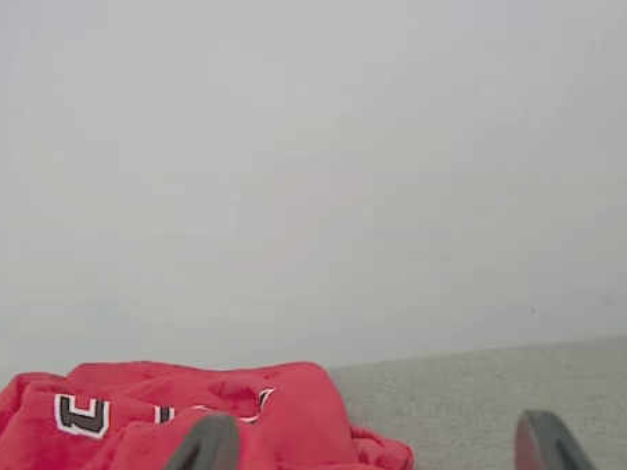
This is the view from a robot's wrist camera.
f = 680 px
The z-distance from the camera to pixel (x=469, y=455) is 312 mm.
Pixel (x=330, y=20) lies at roughly 521 mm from the camera.
In this image, the depth of pixel (x=456, y=282) is roughly 567 mm.
In camera coordinates, pixel (x=551, y=266) has a depth of 557 mm.
Measured from the camera, pixel (x=486, y=6) is 511 mm away.
The distance from the camera to pixel (x=570, y=167) is 537 mm.
Pixel (x=75, y=313) lies at roughly 600 mm from the camera.
